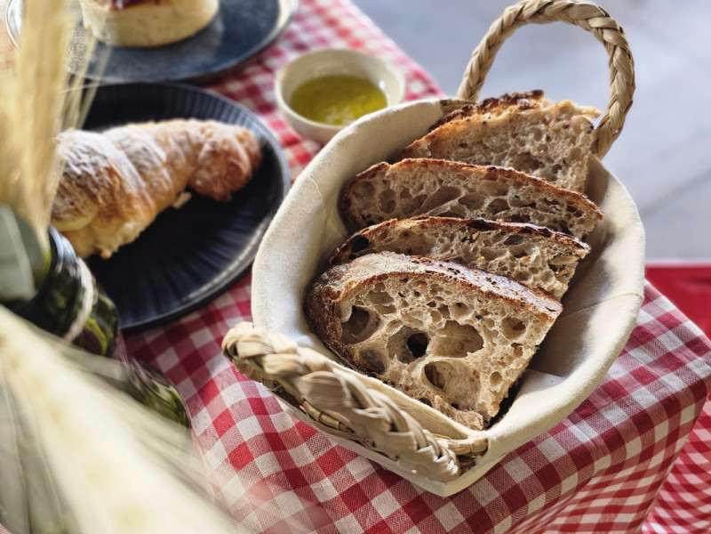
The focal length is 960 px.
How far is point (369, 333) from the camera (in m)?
0.52
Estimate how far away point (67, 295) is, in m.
0.42
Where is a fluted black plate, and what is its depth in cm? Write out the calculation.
Position in the image: (193, 228)
Opposite edges: (173, 319), (198, 89)
Size in pixels = sqrt((198 - 173)^2 + (319 - 89)^2) = 231 px
Physical size: about 15.4 cm
Distance = focal length * physical size / size in pixels = 960 * 15.4 / 231 = 64.0 cm
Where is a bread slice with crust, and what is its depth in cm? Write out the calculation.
Position in the image: (462, 196)
Opposite edges: (343, 189), (601, 212)
Size in pixels = sqrt((601 - 343)^2 + (212 - 189)^2) = 259 px
Physical size: about 14.9 cm
Distance = focal length * physical size / size in pixels = 960 * 14.9 / 259 = 55.2 cm
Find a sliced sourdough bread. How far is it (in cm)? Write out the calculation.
Position in the image: (431, 328)
Opposite edges: (305, 298), (532, 353)
Size in pixels = sqrt((532 - 305)^2 + (353 - 298)^2) = 234 px
Physical size: about 12.3 cm
Distance = focal length * physical size / size in pixels = 960 * 12.3 / 234 = 50.5 cm
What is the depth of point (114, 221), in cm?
61.3
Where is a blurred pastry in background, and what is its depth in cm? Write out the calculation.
Position in the image: (144, 176)
Opposite edges: (51, 210), (258, 139)
Size in pixels = sqrt((258 - 51)^2 + (210 - 139)^2) = 219 px
Physical size: about 14.6 cm
Distance = focal length * physical size / size in pixels = 960 * 14.6 / 219 = 64.0 cm
